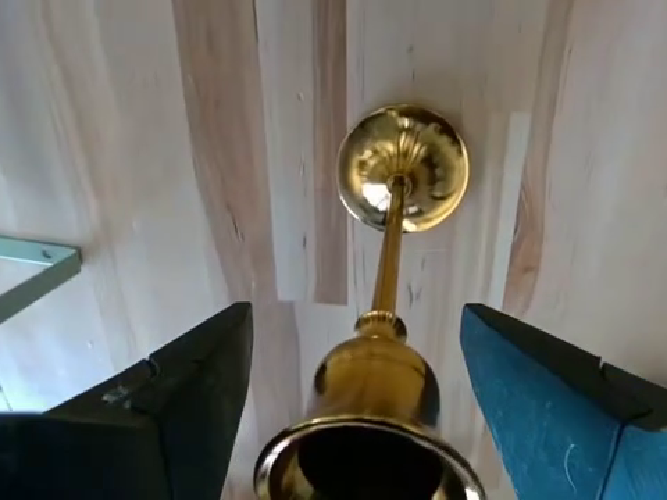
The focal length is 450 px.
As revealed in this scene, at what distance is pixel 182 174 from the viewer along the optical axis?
0.259 meters

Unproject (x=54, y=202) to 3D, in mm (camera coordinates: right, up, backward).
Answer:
(-179, 31, -281)

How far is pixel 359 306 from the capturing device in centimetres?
27.3

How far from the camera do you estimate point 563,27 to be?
0.201 meters

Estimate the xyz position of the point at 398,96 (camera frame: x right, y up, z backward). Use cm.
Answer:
(3.2, 7.6, -22.4)

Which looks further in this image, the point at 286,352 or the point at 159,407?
the point at 286,352

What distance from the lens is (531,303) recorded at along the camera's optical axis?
0.254 m

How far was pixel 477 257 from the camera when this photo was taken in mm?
249

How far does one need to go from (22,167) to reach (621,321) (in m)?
0.366

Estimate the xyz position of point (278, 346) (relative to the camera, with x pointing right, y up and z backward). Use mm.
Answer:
(-36, -64, -295)

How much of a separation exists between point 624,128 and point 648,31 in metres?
0.041

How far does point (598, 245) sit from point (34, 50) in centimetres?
32.3

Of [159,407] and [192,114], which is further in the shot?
[192,114]

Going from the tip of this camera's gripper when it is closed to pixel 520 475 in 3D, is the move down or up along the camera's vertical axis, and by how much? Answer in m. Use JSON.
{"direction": "down", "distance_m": 0.022}

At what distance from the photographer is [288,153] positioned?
0.799ft

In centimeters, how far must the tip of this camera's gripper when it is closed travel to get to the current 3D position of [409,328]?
17.0

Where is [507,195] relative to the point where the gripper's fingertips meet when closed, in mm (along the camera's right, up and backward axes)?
(83, 48, -124)

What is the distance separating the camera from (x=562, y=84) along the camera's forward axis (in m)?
0.210

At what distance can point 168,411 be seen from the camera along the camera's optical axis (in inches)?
2.39

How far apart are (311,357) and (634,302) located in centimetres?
18.7

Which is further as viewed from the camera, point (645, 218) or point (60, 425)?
point (645, 218)

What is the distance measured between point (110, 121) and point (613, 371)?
26.7 centimetres

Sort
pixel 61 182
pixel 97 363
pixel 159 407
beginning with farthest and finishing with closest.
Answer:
pixel 97 363 > pixel 61 182 > pixel 159 407

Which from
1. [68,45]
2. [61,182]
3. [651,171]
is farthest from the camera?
[61,182]

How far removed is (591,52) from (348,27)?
0.110 metres

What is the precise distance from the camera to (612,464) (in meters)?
0.061

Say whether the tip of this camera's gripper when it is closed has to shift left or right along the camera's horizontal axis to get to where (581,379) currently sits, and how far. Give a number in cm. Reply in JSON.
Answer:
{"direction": "right", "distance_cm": 3.2}
